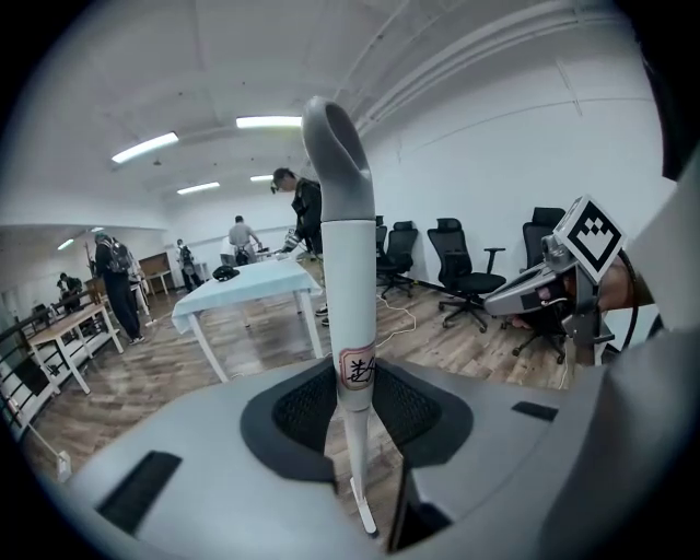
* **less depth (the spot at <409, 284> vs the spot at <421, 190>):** The spot at <421, 190>.
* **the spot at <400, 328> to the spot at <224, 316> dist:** 2.5 metres.
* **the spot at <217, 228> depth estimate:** 4.3 metres.
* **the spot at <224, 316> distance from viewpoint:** 2.2 metres.
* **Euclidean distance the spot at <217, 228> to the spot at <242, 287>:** 5.3 metres.
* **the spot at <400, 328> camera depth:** 1.6 metres.
